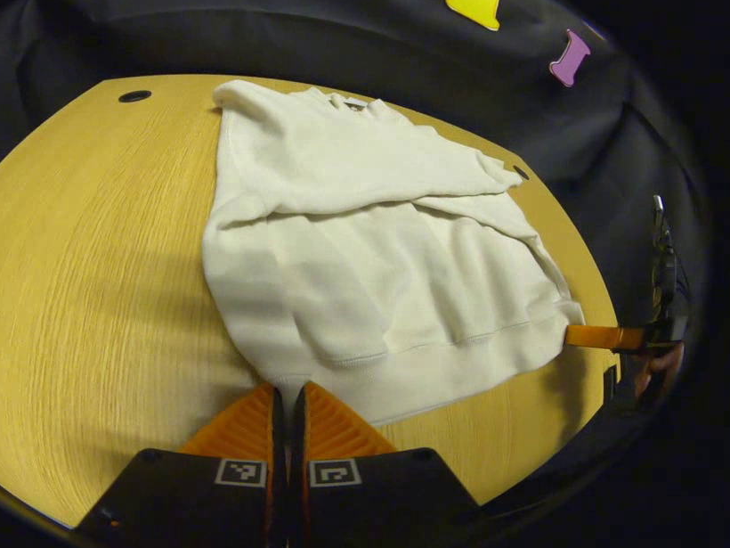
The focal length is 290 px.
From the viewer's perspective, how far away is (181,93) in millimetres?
272

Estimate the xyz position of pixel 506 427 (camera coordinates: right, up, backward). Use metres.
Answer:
(0.133, -0.145, -0.189)

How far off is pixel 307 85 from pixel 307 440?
0.579m

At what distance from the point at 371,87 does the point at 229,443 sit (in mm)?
661

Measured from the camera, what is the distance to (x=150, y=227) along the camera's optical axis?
157mm

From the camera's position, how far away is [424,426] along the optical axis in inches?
6.39

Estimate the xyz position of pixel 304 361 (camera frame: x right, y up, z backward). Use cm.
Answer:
(-3.1, -5.4, -14.6)

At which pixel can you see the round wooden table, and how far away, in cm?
(65,297), 10.3 cm

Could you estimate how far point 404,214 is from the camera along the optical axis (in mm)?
246

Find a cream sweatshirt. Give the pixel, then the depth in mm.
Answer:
(377, 261), 209 mm

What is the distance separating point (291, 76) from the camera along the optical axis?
1.375 feet

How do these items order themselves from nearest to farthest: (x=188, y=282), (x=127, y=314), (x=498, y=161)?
(x=127, y=314) → (x=188, y=282) → (x=498, y=161)

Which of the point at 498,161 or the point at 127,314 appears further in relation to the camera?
the point at 498,161

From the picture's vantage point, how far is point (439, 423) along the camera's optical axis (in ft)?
0.549

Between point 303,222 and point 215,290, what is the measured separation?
84 millimetres

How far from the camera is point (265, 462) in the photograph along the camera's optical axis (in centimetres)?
6.7

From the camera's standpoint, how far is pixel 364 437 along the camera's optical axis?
0.094 metres

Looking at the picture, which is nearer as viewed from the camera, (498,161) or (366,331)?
(366,331)

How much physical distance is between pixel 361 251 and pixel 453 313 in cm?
8.7
